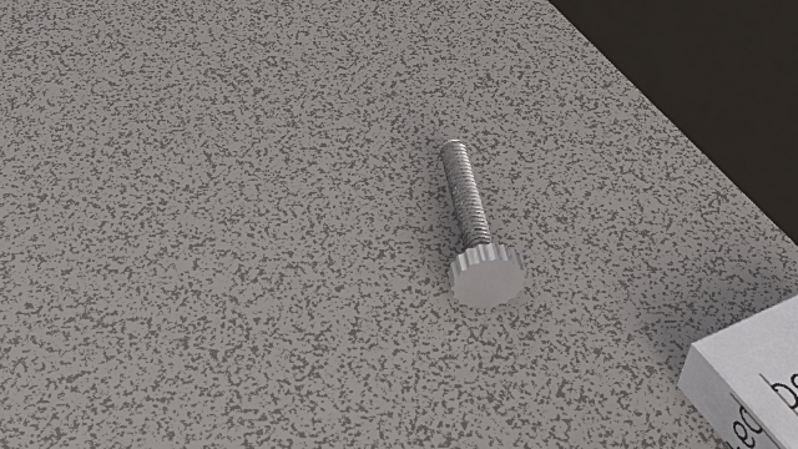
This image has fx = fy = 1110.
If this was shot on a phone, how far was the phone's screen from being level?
44 deg

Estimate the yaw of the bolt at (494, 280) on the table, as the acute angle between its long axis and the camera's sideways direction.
82 deg

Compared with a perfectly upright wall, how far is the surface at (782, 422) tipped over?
90 deg

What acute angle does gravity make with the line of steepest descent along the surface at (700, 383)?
0 deg

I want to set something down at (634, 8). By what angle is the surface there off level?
90 deg

